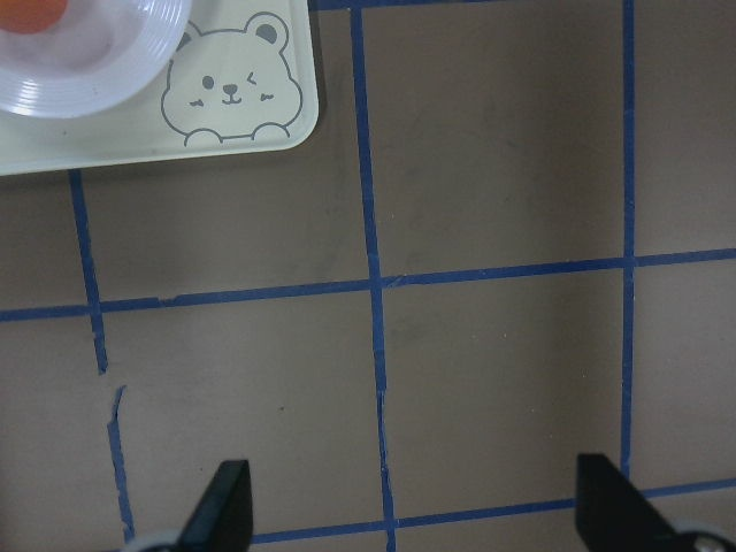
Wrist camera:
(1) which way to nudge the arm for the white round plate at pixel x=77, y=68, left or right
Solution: left
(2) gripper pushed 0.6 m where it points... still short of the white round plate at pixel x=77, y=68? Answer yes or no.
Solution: no
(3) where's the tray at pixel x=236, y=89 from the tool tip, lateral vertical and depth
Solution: 0.124 m left / 0.180 m up / 0.305 m forward
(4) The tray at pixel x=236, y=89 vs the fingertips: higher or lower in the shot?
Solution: higher
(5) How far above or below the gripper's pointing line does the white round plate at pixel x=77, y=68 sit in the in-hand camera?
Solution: 0.194 m up
